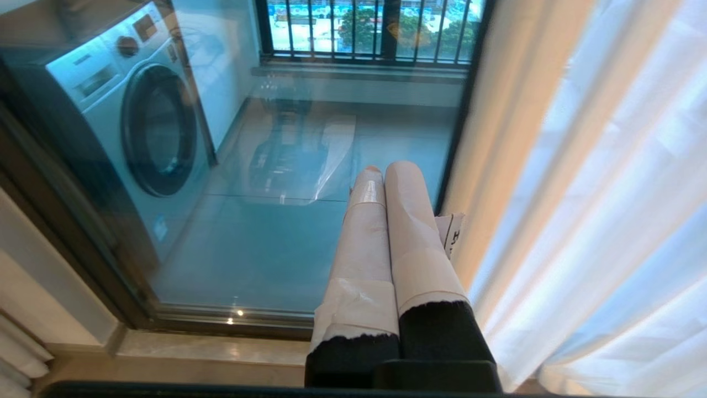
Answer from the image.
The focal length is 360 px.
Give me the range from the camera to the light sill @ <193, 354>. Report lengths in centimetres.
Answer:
Depth: 115.2 cm.
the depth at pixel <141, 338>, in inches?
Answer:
Looks like 45.9 in.
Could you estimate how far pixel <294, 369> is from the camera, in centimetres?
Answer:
Estimated at 113.6 cm.
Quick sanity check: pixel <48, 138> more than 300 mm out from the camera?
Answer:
Yes
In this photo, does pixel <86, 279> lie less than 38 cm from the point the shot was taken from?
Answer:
No
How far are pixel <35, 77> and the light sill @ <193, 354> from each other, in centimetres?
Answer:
Somewhere around 91.0 cm.
